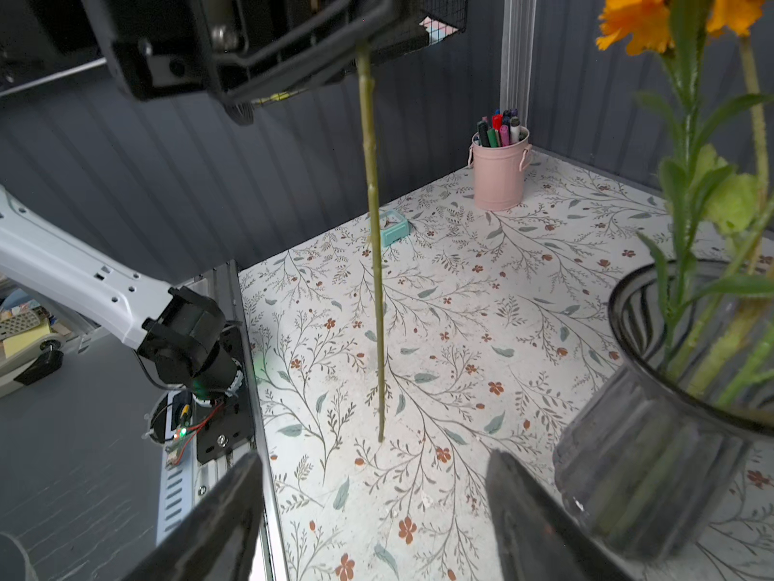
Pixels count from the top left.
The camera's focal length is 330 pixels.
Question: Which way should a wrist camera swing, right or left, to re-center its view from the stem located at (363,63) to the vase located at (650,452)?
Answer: right

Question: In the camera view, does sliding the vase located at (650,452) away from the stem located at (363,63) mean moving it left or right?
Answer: right

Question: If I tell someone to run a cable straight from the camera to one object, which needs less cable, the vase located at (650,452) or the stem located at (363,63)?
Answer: the stem

